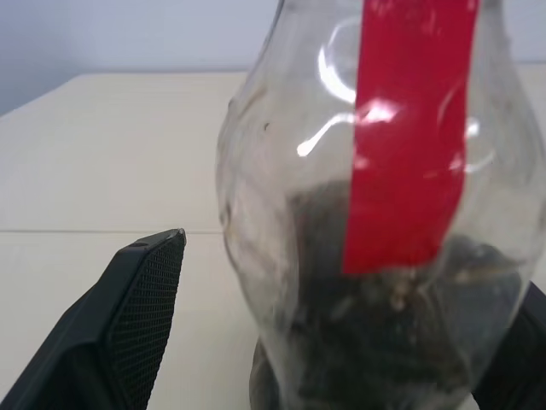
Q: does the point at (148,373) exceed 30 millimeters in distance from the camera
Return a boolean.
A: true
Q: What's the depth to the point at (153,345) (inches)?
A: Its depth is about 2.9 inches.
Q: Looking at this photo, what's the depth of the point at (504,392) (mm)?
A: Approximately 68 millimeters.
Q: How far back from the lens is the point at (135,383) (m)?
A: Close to 0.065 meters.
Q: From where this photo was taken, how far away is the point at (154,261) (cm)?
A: It's roughly 7.8 centimeters from the lens.
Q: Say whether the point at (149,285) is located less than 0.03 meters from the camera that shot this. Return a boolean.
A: false
